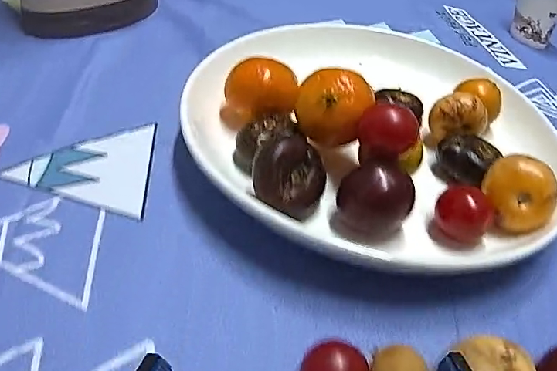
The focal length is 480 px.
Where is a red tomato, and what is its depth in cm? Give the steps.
Pixel: (464, 213)
Opposite edges: (442, 192), (484, 234)
Span in pixels = sqrt((484 - 442)^2 + (234 - 192)^2) = 59 px
Real span ≈ 3.1 cm
Depth = focal length * real span / span in pixels = 480 * 3.1 / 59 = 25.2 cm
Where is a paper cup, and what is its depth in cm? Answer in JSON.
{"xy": [541, 1], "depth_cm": 48.5}
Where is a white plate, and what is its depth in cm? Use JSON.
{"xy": [421, 67], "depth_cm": 37.5}
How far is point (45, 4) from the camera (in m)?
0.378
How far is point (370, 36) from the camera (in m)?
0.375
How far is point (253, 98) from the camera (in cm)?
27.6
